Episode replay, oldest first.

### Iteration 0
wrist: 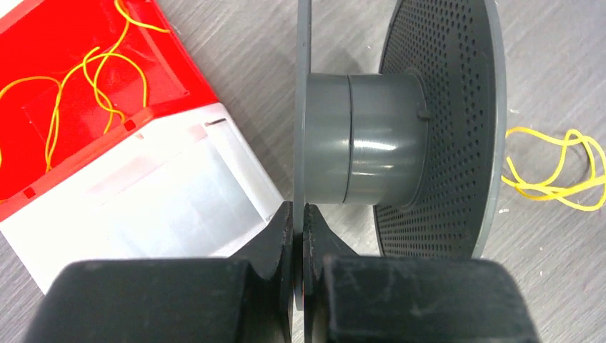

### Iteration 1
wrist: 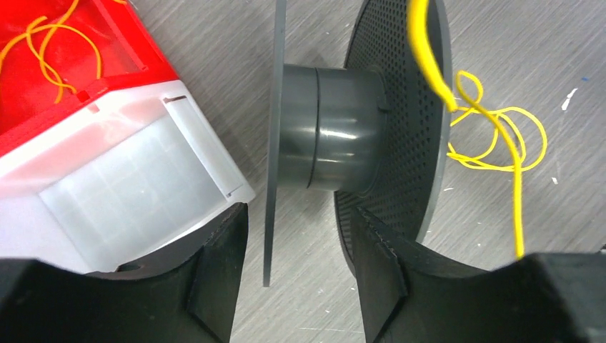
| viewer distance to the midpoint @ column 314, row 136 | 0.165 m. |
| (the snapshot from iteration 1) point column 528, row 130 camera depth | 0.331 m. |
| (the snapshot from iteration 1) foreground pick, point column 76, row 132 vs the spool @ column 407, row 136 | The spool @ column 407, row 136. |
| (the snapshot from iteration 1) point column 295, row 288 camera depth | 0.312 m. |
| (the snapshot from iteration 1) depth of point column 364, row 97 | 0.169 m. |
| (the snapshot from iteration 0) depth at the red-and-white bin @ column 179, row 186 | 0.296 m. |
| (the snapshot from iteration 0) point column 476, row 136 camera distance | 0.111 m. |
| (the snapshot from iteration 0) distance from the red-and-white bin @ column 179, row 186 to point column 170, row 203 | 0.019 m. |
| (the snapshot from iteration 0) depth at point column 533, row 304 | 0.297 m. |
